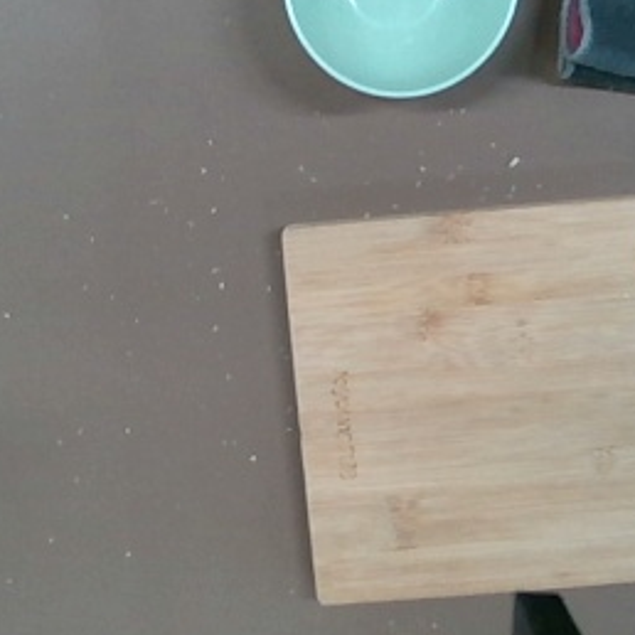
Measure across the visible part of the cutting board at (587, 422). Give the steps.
Physical span ≈ 23.7 cm
Endpoints: (569, 202), (600, 582)
Apparent span = √((600 − 569)² + (582 − 202)²) = 381 px
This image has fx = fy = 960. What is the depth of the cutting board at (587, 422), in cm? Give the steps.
Depth = focal length × physical span / apparent span = 960 × 23.7 / 381 = 59.7 cm
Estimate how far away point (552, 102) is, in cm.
54.4
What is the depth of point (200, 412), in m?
0.585
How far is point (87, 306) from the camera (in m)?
0.573
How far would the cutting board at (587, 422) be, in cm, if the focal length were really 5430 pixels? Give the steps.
Depth = focal length × physical span / apparent span = 5430 × 23.7 / 381 = 337.8 cm
